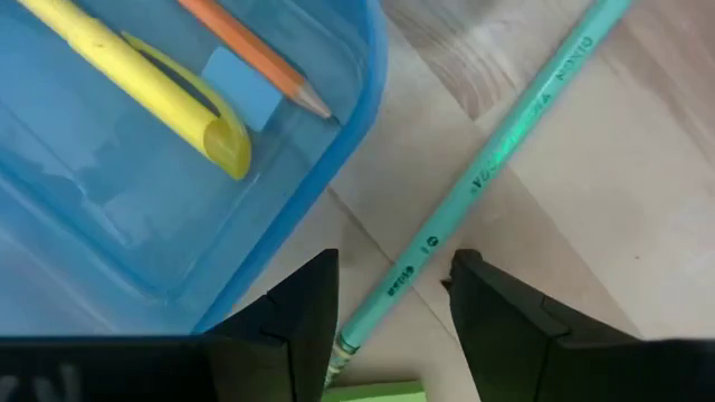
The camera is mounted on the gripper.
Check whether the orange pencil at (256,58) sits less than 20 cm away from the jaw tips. yes
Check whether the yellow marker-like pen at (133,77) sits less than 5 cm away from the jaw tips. no
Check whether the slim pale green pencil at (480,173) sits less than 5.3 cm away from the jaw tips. yes
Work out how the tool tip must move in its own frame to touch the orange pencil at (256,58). left 3.9 cm, up 5.8 cm, forward 1.0 cm
